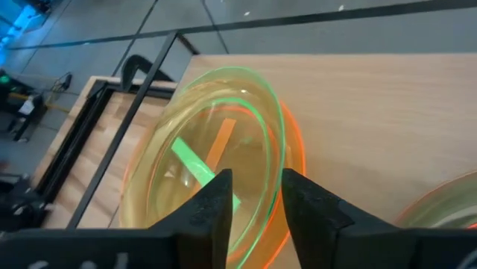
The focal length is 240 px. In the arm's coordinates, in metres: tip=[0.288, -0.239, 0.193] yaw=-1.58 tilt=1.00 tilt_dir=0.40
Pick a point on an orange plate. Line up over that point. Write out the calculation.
Orange plate: pixel (296, 154)
Spot straight below the gripper: (295, 202)
Error right in the picture: about 0.005 m
Error up in the picture: about 0.029 m
Picture right, in the arm's axes = (cos(yaw), sin(yaw)) = (cos(-1.58), sin(-1.58)) = (-0.009, -1.000)
Picture up, in the arm's axes = (-sin(yaw), cos(yaw)) = (1.000, -0.009)
Move = error right * picture right + error up * picture up = 0.005 * (-0.009, -1.000) + 0.029 * (1.000, -0.009) = (0.029, -0.005) m
New position = tip + move = (0.288, -0.239) + (0.029, -0.005) = (0.317, -0.244) m
Distance to move = sqrt(0.029^2 + (-0.005)^2) = 0.029 m
Already lined up (within 0.02 m)? 0.029 >= 0.02, so no
